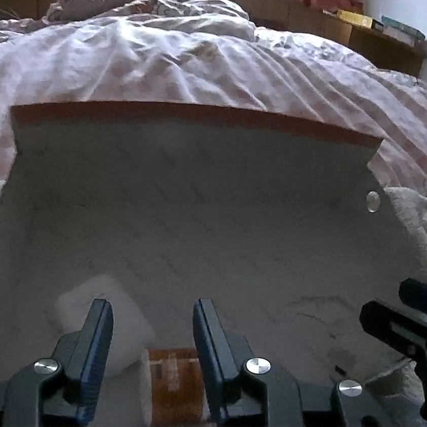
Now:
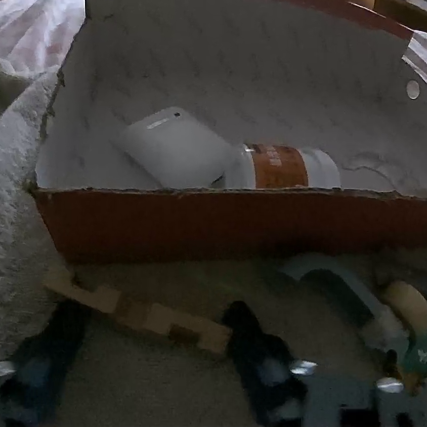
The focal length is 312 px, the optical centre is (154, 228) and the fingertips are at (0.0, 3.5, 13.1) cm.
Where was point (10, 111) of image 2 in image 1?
out of view
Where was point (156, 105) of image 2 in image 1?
[88, 261]
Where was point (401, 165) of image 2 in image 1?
[344, 303]
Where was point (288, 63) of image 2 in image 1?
[232, 187]
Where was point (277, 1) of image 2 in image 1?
[218, 127]
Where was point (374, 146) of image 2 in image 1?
[317, 284]
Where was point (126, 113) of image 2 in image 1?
[59, 271]
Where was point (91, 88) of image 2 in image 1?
[29, 225]
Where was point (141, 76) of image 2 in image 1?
[79, 205]
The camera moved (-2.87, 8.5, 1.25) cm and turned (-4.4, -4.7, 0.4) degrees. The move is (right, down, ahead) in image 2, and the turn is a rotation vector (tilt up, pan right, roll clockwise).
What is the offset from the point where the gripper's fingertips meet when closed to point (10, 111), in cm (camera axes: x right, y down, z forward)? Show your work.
Match in image 1: out of view, so can't triangulate
Estimated depth ≈ 18.8 cm
Right of the camera ≈ -10.0 cm
Down from the camera ≈ -8.1 cm
From the fingertips = (right, down, depth) − fingertips = (-10.0, -8.1, 18.8) − (0.0, 3.5, 13.1) = (-10.0, -11.6, 5.7) cm
Between the fingers? no
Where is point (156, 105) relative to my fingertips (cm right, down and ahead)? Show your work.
Match in image 1: (88, 261)
Lens distortion: small
With the camera's turn undone = (88, 261) rotated by (4.4, 4.7, -0.4) degrees = (115, 237)
Shift in y = 237 − 105 = 132 px
Pixels from centre = 237 − 228 = 9 px
Depth = (focal length × move down − pixels from centre × move ahead) / shift = (312 × 8.5 − 9 × 1.25) / 132 = (2652 − 11.25) / 132 = 2640.75 / 132 = 20.0 cm
Right of the camera ≈ 0.1 cm
Down from the camera ≈ -8.3 cm
From the fingertips = (right, down, depth) − fingertips = (0.1, -8.3, 20.0) − (0.0, 3.5, 13.1) = (0.1, -11.8, 6.9) cm
Between the fingers? no
